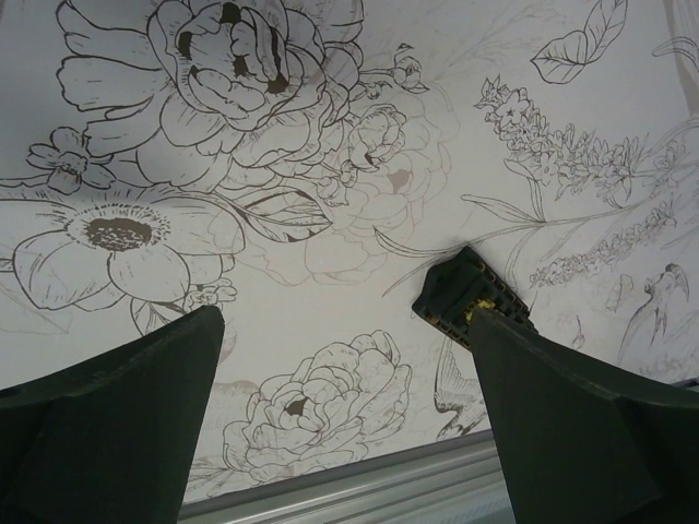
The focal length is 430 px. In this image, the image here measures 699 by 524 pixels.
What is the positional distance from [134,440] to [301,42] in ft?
0.479

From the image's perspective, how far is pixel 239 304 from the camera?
211mm

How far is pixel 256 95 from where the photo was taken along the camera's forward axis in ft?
0.546

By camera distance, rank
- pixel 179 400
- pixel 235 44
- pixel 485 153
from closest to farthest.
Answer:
pixel 179 400 → pixel 235 44 → pixel 485 153

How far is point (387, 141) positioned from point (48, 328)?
16.8cm

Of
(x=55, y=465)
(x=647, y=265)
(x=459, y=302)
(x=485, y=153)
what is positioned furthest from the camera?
(x=647, y=265)

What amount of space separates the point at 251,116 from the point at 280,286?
3.35 inches

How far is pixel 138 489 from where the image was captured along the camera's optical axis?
9.2cm

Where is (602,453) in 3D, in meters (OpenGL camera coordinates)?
(0.043, -0.033, -0.073)

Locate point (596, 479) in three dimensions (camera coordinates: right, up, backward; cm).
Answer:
(4.3, -3.8, -7.5)

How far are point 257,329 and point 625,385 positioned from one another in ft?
0.581

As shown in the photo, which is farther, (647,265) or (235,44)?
(647,265)

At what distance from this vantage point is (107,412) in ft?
0.263

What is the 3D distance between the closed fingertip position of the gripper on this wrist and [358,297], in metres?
0.096

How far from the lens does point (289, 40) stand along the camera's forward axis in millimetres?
162

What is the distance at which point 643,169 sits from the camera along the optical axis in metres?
0.307

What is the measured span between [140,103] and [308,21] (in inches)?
2.72

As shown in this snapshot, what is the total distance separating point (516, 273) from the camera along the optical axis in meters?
0.301

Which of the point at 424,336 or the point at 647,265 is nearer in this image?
the point at 424,336

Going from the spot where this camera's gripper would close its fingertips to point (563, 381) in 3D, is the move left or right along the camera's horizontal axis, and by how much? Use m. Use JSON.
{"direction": "right", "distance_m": 0.049}

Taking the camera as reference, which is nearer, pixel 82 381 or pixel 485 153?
pixel 82 381

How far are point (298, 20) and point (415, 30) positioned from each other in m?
0.053

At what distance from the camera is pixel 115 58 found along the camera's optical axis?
141mm

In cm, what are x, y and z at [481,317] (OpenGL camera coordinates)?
(4.3, -1.7, -13.9)

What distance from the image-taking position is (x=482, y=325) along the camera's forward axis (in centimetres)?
13.7

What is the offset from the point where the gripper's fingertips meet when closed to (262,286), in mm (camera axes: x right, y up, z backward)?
(-37, 7, -63)

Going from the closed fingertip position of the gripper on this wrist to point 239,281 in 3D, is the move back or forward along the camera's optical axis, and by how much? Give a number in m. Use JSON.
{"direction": "forward", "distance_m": 0.055}
